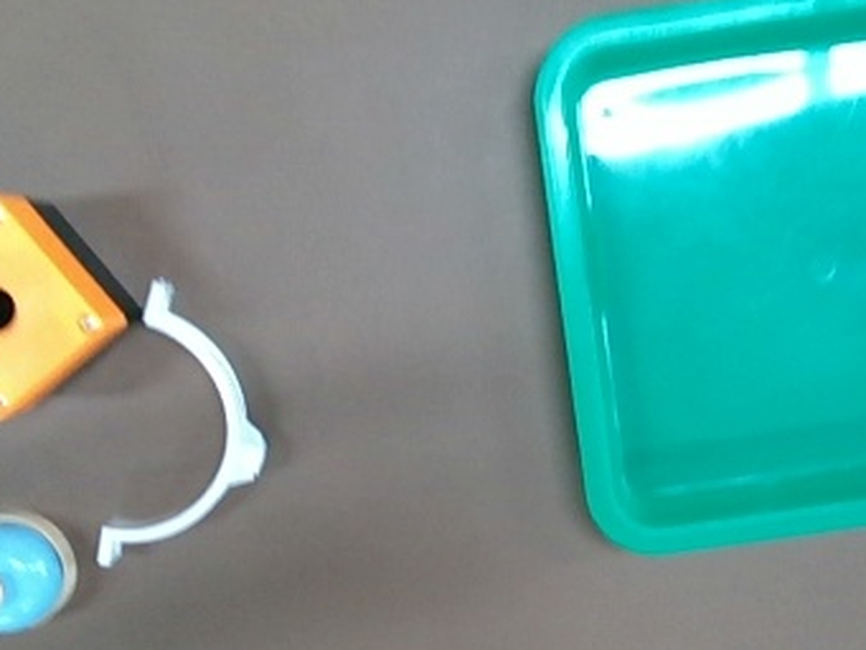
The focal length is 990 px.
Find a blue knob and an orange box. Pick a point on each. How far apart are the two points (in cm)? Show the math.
Blue knob: pixel (11, 567), depth ≈ 49.7 cm
Orange box: pixel (11, 300), depth ≈ 45.6 cm
Difference across the image ≈ 13.1 cm
Depth difference = 49.7 - 45.6 = 4.1 cm
Total distance = sqrt(difference across the image^2 + depth difference^2) = sqrt(13.1^2 + 4.1^2) = 13.7 cm
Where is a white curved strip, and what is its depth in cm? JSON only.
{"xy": [242, 440], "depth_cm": 50.6}
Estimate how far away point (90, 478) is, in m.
0.526
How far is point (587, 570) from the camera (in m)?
0.535
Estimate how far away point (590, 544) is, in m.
0.532
